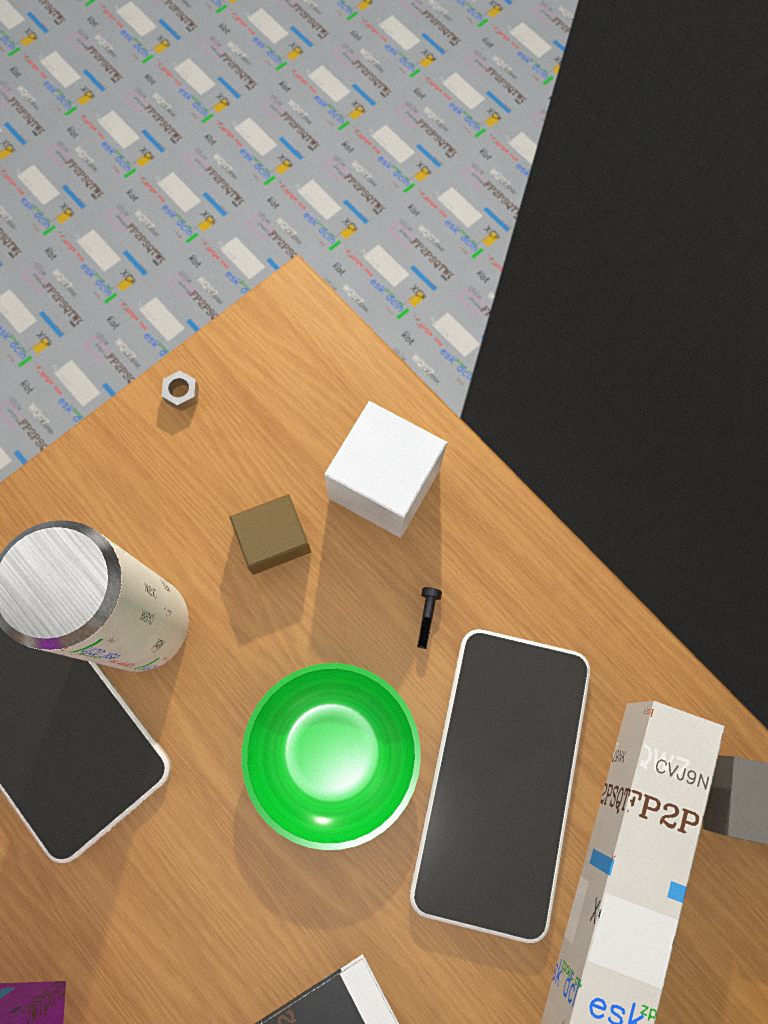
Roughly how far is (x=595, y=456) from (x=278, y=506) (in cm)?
63.6

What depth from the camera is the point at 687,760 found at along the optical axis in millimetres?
393

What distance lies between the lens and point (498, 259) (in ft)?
4.835

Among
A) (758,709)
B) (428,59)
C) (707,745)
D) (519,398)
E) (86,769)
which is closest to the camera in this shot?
(707,745)

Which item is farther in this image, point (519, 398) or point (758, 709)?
point (758, 709)

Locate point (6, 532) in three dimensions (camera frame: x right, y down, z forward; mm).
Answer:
(-217, 12, 463)

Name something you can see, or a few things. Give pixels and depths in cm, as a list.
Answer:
- can (88,599): 32.0 cm
- cube (384,469): 42.6 cm

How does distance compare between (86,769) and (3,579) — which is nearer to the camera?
(3,579)

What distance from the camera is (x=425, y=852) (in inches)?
16.31

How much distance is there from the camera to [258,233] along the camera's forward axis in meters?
1.480

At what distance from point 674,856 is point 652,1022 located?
0.234 feet

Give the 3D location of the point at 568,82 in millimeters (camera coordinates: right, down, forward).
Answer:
(138, -322, 603)

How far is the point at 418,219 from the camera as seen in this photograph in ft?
4.899

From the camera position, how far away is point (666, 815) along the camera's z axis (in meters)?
0.386

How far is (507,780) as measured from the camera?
0.424 meters

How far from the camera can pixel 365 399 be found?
48.8 centimetres

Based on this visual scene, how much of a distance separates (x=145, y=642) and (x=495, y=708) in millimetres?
186

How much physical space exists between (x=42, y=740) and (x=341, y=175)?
132.9cm
